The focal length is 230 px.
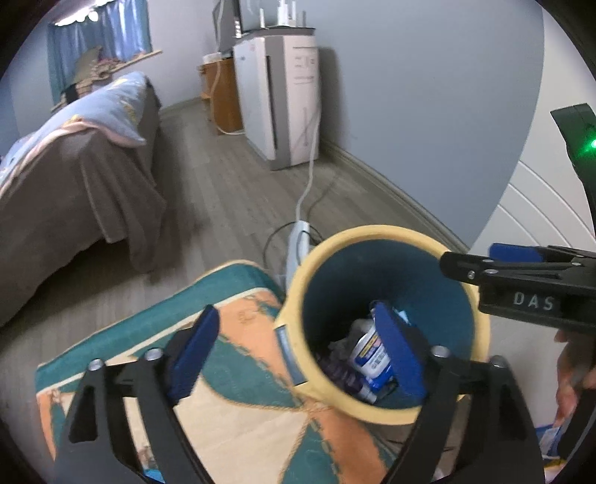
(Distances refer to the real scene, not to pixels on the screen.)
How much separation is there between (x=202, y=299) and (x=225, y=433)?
0.166 m

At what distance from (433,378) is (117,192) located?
0.673 metres

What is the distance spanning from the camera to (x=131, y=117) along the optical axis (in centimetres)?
56.4

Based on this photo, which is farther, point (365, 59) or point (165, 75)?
point (165, 75)

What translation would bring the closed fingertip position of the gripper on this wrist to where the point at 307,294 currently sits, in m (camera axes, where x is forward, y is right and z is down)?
(0.129, 0.010, 0.021)

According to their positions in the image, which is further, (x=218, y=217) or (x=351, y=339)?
(x=218, y=217)

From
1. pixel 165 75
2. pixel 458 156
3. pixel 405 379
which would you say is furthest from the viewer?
pixel 165 75

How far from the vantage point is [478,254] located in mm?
338

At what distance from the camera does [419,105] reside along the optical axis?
1.539 ft

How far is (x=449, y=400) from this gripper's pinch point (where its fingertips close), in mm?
98

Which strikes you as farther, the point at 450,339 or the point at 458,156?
the point at 458,156

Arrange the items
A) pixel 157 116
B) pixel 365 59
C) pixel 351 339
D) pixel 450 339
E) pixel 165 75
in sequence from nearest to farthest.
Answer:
pixel 450 339
pixel 351 339
pixel 365 59
pixel 157 116
pixel 165 75

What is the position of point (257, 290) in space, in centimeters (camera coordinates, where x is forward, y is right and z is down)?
(28.5, -5.3, 5.7)

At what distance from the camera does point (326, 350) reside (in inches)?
15.62

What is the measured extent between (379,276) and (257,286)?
0.197 meters

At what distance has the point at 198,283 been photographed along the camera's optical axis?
11.23 inches

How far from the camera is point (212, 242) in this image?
0.664 meters

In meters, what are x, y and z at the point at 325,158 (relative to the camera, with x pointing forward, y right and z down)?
(0.981, 0.120, -0.396)

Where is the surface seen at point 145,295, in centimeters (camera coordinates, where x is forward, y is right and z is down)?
(53.7, -43.7, 14.2)

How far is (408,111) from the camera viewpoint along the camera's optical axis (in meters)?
0.516

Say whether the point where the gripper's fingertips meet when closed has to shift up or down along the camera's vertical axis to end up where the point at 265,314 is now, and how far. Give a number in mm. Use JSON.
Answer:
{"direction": "down", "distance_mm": 46}

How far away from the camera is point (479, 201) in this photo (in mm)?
434

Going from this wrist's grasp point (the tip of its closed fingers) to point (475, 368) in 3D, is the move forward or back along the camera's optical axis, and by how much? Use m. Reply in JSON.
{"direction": "back", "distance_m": 0.078}

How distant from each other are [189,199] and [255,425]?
2.753ft

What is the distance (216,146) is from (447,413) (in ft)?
4.495

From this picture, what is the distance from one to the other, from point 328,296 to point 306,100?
0.759m

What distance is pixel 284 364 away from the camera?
8.36 inches
